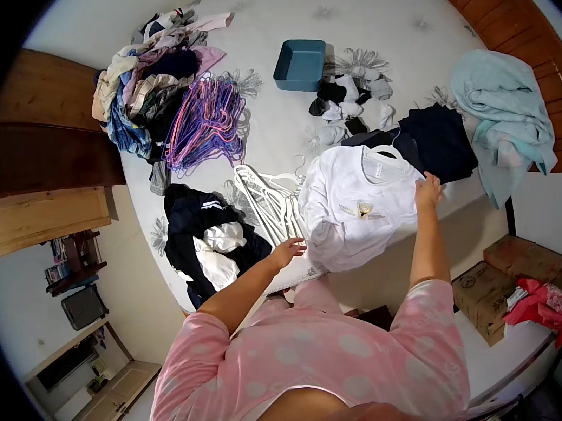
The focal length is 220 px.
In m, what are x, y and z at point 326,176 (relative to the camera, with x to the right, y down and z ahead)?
(0.165, -0.123, 0.768)

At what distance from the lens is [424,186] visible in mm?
520

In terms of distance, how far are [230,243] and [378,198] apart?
56.2 centimetres

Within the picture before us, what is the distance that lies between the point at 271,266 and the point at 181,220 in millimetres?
515

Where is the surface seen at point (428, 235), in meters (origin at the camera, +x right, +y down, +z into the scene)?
(0.335, 0.055, 0.406)

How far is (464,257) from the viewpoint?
3.499ft

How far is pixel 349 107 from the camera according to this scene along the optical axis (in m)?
0.714

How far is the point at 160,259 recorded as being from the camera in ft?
3.281

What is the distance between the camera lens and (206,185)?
2.893ft

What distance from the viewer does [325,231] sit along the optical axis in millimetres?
787

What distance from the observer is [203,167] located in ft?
2.892

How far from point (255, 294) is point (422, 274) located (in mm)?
361

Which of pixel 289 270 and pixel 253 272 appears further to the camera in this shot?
pixel 289 270

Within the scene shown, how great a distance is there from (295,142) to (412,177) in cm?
45.3

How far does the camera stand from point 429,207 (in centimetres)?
46.5

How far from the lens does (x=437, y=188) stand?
506 millimetres

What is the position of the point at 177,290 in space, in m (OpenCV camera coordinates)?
(-0.550, 0.411, 0.985)

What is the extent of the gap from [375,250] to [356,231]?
115 mm

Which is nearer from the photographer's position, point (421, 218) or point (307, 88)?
point (421, 218)

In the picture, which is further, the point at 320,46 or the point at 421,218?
the point at 320,46

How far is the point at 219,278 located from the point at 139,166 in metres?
0.716
